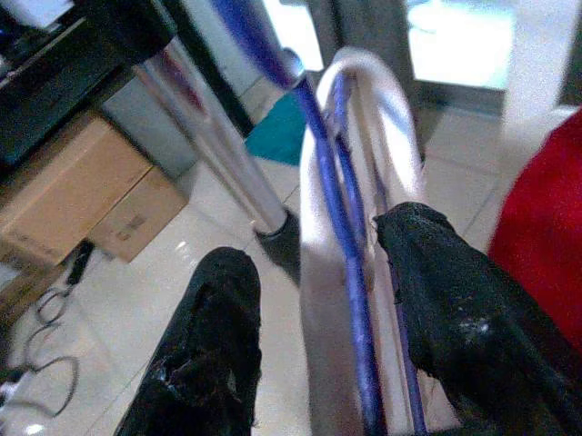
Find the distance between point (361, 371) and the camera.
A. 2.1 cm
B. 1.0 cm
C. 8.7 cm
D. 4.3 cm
C

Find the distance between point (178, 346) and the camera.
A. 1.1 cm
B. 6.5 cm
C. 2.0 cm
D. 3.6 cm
B

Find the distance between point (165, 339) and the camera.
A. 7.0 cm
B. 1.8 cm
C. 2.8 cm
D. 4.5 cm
A

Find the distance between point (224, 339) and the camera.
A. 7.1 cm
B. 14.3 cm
A

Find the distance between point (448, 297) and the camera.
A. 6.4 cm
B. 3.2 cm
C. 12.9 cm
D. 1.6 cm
A

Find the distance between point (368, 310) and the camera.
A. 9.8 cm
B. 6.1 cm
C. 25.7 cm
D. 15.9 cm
A

